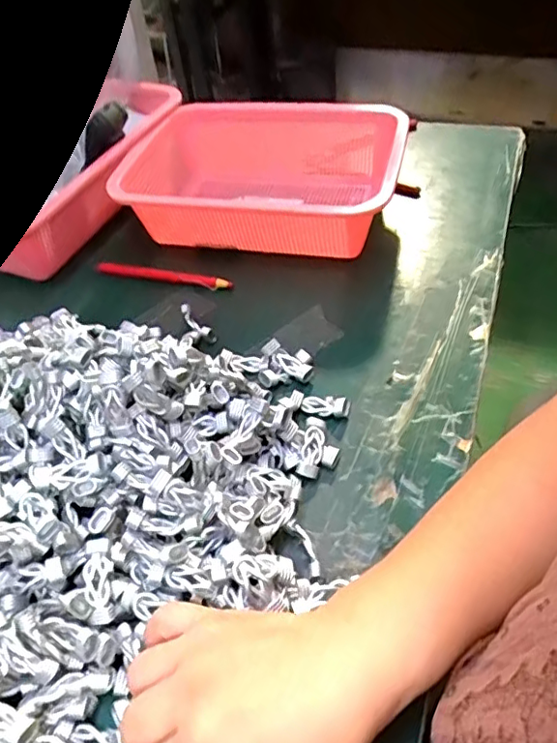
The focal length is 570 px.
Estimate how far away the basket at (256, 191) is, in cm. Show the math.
Opposite edges: (109, 178), (394, 193)
Actual span across the line of sight ≈ 28.7 cm
Span in pixels = √((394 - 109)² + (193 - 178)²) = 285 px
Depth = focal length · actual span / span in pixels = 570 · 28.7 / 285 = 57.4 cm
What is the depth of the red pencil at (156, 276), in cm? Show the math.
Opposite edges: (95, 266), (233, 286)
Actual span across the line of sight ≈ 13.1 cm
Span in pixels = √((233 - 95)² + (286 - 266)²) = 139 px
Depth = focal length · actual span / span in pixels = 570 · 13.1 / 139 = 53.7 cm
